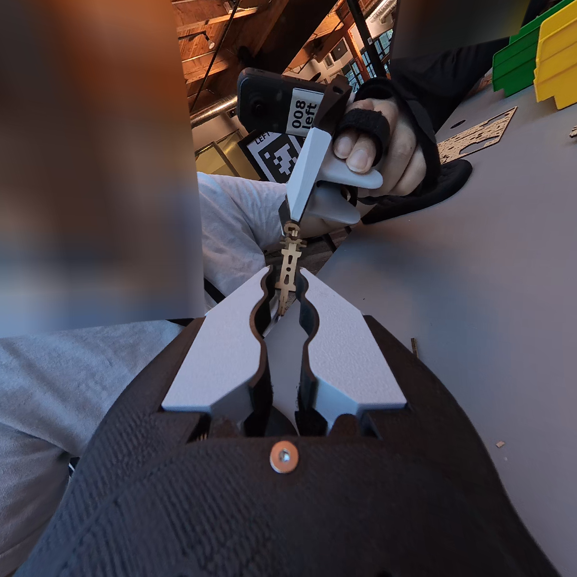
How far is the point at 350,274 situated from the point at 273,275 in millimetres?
267

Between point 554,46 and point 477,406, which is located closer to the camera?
point 477,406

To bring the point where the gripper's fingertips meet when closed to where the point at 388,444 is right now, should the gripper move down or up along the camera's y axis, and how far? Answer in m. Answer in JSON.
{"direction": "down", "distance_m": 0.049}

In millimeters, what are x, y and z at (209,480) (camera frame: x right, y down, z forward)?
(-15, 37, 47)

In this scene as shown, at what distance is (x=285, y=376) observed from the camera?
28.2 centimetres

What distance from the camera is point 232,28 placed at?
434.1 centimetres

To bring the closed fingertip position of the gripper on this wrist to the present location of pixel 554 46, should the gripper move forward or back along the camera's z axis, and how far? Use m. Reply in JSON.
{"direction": "forward", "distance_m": 0.174}

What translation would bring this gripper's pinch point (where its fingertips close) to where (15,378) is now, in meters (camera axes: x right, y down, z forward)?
(-0.258, 0.098, 0.077)

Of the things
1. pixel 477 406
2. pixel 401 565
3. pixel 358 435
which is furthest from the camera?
pixel 477 406

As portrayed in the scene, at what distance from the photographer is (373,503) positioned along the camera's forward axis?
0.044m

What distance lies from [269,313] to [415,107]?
19.9 centimetres

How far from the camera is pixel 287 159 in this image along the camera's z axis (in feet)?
3.235

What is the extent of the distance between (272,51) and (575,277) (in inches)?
262.17

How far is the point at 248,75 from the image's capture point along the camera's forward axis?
210 mm

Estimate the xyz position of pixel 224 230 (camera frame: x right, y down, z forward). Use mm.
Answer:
(-104, -94, 397)

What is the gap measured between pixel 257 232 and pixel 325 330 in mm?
385

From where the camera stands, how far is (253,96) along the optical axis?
0.221 m

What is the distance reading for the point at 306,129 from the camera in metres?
0.248

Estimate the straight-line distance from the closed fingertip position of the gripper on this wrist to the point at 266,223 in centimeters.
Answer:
31.0

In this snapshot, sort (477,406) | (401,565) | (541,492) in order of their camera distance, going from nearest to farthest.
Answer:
(401,565) < (541,492) < (477,406)

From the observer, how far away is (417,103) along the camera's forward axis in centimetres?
18.9

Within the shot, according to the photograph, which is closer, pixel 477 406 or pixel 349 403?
pixel 349 403

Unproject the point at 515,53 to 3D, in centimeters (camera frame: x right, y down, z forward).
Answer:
(50.2, -52.0, 53.5)

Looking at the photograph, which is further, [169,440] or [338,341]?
[338,341]

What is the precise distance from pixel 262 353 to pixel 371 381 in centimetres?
3.4

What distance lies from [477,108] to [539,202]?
0.640m

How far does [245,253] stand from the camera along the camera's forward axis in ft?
1.360
